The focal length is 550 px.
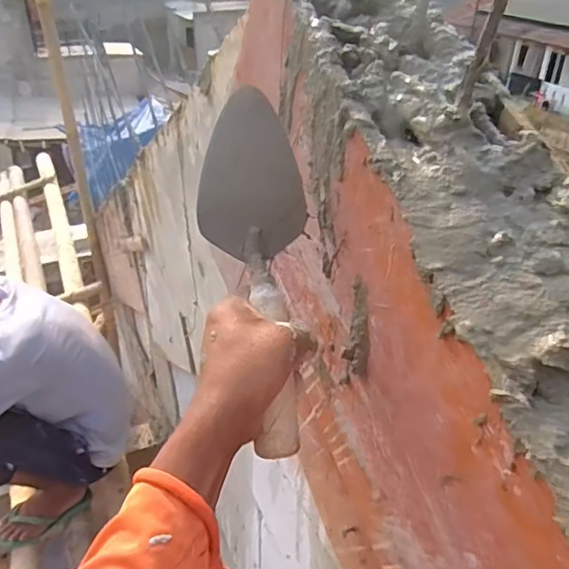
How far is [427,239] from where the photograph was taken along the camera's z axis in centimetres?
35.7

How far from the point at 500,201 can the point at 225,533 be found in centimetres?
113.1

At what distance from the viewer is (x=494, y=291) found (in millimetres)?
345

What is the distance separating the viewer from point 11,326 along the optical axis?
1.187m

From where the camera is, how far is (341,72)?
0.423 metres

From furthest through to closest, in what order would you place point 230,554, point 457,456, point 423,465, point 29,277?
point 29,277, point 230,554, point 423,465, point 457,456

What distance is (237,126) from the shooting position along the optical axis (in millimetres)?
432

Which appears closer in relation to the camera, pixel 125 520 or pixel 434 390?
pixel 125 520

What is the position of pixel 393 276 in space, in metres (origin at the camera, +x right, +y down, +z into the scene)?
(0.076, -0.006, 0.391)

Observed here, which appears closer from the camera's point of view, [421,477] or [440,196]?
[440,196]

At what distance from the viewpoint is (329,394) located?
1.740 feet

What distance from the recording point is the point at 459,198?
370mm

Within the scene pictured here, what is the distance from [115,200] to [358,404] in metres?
1.343

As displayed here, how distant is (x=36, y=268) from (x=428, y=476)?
2.527m

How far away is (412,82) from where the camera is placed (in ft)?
1.361

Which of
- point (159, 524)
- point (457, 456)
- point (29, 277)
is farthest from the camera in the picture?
point (29, 277)

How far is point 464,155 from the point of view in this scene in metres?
0.378

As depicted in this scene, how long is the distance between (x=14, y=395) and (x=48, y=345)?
127 millimetres

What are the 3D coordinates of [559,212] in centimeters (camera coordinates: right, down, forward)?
(18.3, -4.8, 37.5)

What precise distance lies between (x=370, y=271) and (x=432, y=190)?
3.05 inches

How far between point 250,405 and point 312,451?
0.875ft

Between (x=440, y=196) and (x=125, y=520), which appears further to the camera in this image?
(x=440, y=196)

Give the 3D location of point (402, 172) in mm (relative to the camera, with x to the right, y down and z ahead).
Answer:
(81, -76, 379)
